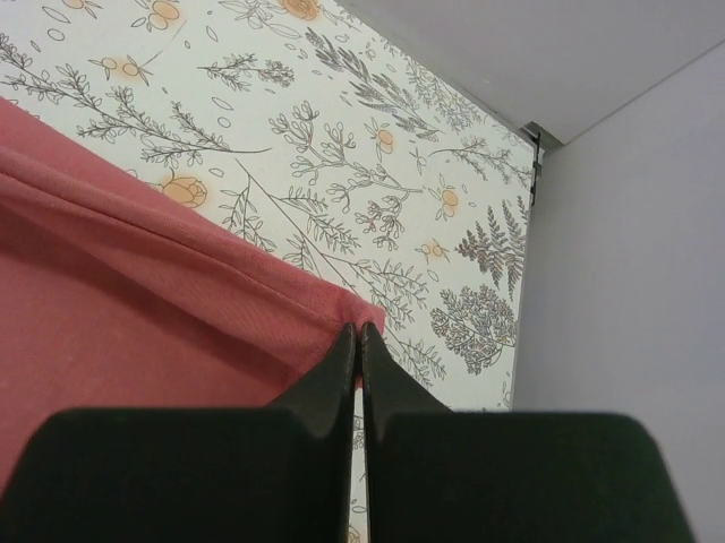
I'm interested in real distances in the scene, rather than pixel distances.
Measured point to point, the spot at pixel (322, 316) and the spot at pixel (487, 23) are 28 centimetres apart.
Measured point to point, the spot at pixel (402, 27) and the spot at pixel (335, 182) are 17 centimetres apart.
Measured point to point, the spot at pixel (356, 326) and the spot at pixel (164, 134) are 14 centimetres apart.
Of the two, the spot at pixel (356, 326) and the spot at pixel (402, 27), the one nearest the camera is the spot at pixel (356, 326).
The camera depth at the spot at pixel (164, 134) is 21 centimetres.
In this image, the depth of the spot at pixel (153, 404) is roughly 16 centimetres.
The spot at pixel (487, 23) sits 33 centimetres from the camera.
